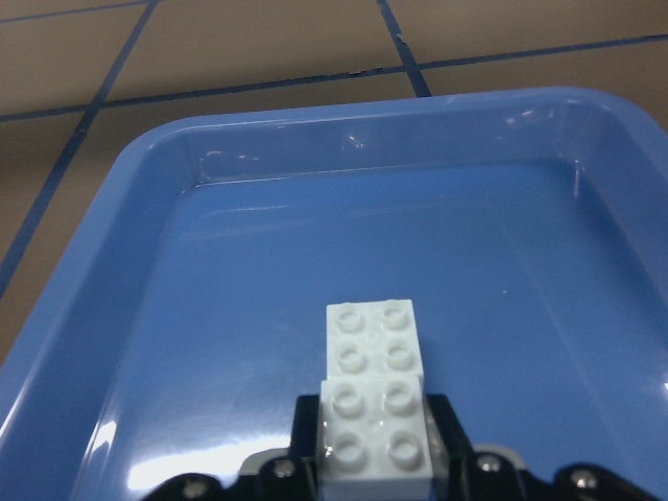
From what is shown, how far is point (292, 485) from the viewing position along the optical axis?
0.351 ft

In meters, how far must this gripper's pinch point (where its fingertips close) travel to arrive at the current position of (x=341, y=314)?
0.039

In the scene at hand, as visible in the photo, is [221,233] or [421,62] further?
[421,62]

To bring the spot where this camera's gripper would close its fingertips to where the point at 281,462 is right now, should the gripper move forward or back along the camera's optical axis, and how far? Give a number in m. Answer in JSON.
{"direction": "back", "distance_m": 0.047}

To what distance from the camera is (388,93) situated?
337 mm

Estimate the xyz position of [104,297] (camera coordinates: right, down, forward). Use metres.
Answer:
(-0.095, 0.019, 0.198)

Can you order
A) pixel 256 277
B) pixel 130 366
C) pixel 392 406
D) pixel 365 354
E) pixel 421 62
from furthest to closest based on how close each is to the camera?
pixel 421 62, pixel 256 277, pixel 130 366, pixel 365 354, pixel 392 406

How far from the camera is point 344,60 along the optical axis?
382 millimetres

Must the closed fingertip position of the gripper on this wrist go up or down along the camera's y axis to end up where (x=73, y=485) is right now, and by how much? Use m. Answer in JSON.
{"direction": "down", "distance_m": 0.021}

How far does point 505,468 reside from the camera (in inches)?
4.37

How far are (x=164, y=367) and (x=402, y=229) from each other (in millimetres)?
124

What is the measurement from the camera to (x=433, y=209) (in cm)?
24.5

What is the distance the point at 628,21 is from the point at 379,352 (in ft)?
1.245

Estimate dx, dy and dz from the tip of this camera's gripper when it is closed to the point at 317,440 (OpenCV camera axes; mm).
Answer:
(-17, -6, -28)

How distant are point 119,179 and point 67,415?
11.5 cm

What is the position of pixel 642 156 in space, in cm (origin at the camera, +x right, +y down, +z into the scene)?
(13.7, -4.2, 21.6)

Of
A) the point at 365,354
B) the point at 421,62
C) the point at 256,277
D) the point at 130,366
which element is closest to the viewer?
the point at 365,354

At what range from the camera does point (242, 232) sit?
245 millimetres

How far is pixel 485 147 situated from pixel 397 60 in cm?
14.7

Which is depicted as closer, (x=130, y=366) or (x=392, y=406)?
(x=392, y=406)

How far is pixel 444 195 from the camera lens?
0.824 ft

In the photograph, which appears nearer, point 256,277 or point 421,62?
point 256,277

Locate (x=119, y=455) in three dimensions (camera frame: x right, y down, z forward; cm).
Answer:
(-7.6, 7.2, 16.9)

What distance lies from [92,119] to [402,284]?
0.887 ft

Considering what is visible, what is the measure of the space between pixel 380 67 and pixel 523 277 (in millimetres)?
223

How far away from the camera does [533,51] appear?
362mm

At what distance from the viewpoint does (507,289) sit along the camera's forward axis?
0.673 feet
